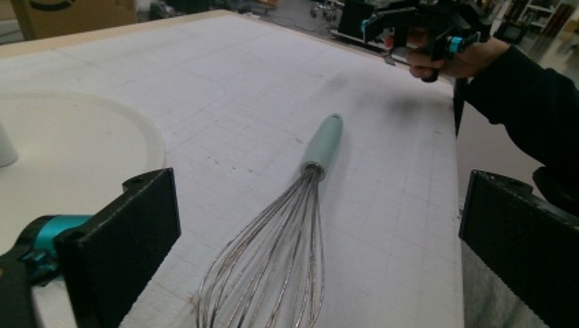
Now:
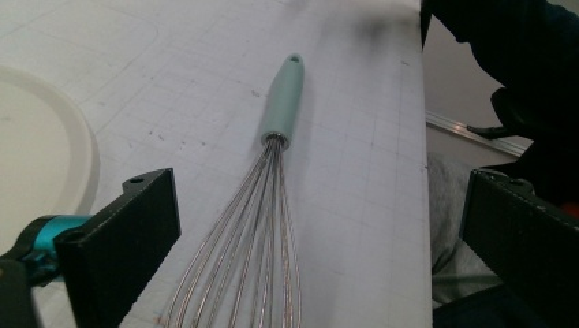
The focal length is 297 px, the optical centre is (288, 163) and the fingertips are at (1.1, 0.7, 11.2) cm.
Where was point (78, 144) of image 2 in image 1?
[154, 156]
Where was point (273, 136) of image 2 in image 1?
[311, 166]
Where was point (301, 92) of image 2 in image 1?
[339, 139]
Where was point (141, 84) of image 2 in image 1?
[207, 124]
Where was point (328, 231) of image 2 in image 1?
[356, 255]
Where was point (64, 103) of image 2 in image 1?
[150, 128]
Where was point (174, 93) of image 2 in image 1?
[231, 133]
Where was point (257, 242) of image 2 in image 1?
[287, 249]
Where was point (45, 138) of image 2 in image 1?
[131, 150]
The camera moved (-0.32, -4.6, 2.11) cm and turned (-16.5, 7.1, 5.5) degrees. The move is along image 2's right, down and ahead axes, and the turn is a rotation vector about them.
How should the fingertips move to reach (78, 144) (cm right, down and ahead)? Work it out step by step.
Match in image 1: (154, 156)
Lens distortion: small
Corrected for the turn = (154, 156) rotated by (16.5, -7.1, -5.5) degrees = (95, 80)
Disparity in y = 80 - 144 = -64 px
Pixels from centre = 80 - 163 = -83 px
Depth = (focal length × move down - pixels from centre × move ahead) / disparity = (297 × (-4.6) - (-83) × 2.11) / (-64) = (-1366.2 - (-175.13)) / (-64) = -1191.07 / (-64) = 18.6 cm
Right of the camera = (x - centre x) × depth / focal length = (78 - 288) × 18.6 / 297 = -13.2 cm
Down from the camera = (y - centre y) × depth / focal length = (144 - 163) × 18.6 / 297 = -1.2 cm
From the fingertips = (right, down, depth) - fingertips = (-13.2, -1.2, 18.6) - (1.1, 0.7, 11.2) = (-14.3, -1.9, 7.4) cm
Between the fingers? no
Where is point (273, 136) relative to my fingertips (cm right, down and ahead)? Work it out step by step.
Match in image 1: (311, 166)
Lens distortion: small
Corrected for the turn = (311, 166) rotated by (16.5, -7.1, -5.5) degrees = (270, 78)
Disparity in y = 78 - 136 = -58 px
Pixels from centre = 78 - 163 = -85 px
Depth = (focal length × move down - pixels from centre × move ahead) / disparity = (297 × (-4.6) - (-85) × 2.11) / (-58) = (-1366.2 - (-179.35)) / (-58) = -1186.85 / (-58) = 20.5 cm
Right of the camera = (x - centre x) × depth / focal length = (273 - 288) × 20.5 / 297 = -1.0 cm
Down from the camera = (y - centre y) × depth / focal length = (136 - 163) × 20.5 / 297 = -1.9 cm
From the fingertips = (right, down, depth) - fingertips = (-1.0, -1.9, 20.5) - (1.1, 0.7, 11.2) = (-2.1, -2.6, 9.3) cm
Between the fingers? no
